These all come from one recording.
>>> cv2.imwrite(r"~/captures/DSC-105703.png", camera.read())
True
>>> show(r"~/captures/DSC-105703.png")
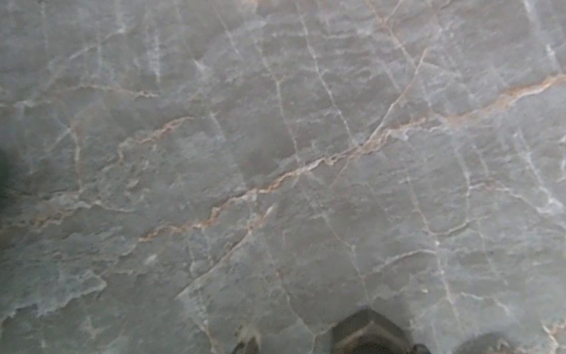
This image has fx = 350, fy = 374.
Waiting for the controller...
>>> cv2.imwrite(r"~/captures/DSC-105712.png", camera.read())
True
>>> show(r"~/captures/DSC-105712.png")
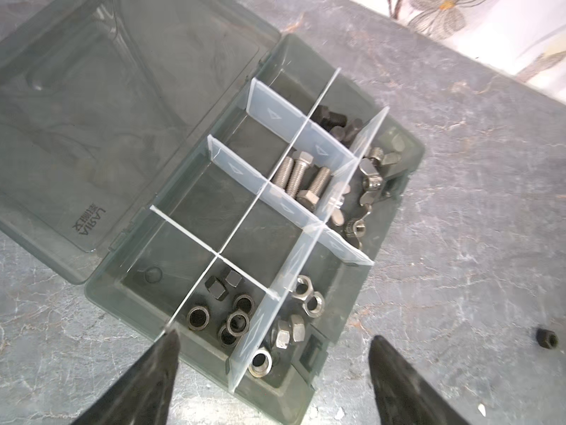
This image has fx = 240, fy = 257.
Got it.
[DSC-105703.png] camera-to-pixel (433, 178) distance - 9.6 cm
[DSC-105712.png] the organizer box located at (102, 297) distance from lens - 17.7 cm
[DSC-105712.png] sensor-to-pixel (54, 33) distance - 22.9 cm
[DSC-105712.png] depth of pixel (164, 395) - 8.2 cm
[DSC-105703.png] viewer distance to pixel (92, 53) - 10.7 cm
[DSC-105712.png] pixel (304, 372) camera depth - 21.7 cm
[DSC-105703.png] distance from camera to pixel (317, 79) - 9.9 cm
